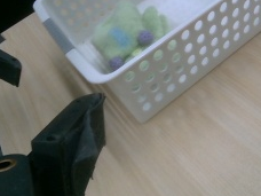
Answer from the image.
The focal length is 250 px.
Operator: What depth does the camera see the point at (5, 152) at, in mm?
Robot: 306 millimeters
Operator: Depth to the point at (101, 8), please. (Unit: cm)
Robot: 37.1 centimeters
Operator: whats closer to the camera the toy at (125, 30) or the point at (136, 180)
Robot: the point at (136, 180)
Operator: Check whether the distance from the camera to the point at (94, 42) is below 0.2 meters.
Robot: nope
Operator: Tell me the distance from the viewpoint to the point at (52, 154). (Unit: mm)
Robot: 68 millimeters
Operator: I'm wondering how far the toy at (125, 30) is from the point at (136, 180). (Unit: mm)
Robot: 152 millimeters
